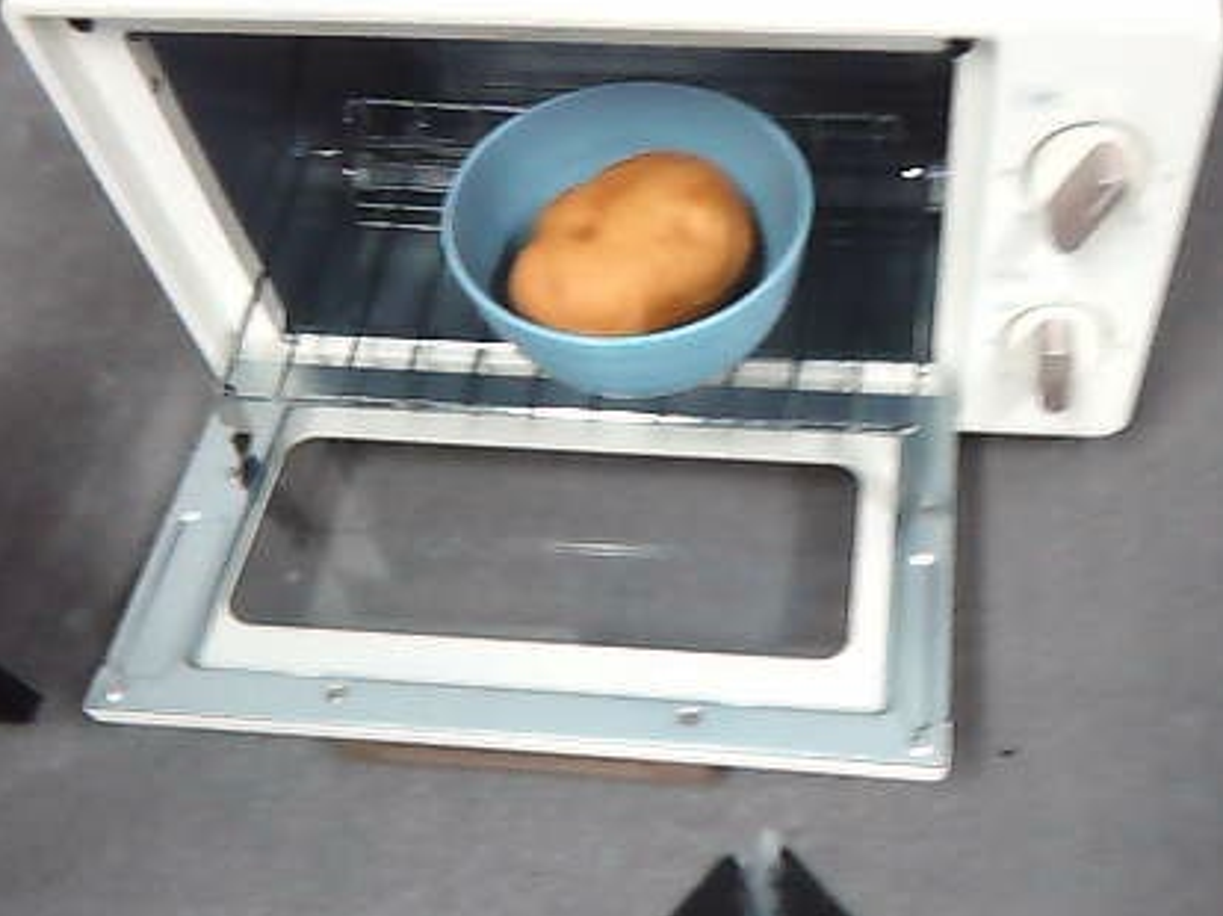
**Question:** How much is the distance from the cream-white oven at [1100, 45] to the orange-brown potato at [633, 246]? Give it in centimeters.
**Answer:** Best guess: 15.0 centimeters.

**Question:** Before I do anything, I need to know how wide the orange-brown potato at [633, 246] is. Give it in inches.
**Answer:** 2.2 inches wide.

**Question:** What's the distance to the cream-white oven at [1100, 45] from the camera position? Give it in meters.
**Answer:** Roughly 0.369 meters.

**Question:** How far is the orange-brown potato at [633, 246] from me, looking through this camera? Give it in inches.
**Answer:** The orange-brown potato at [633, 246] sits about 16.7 inches away.

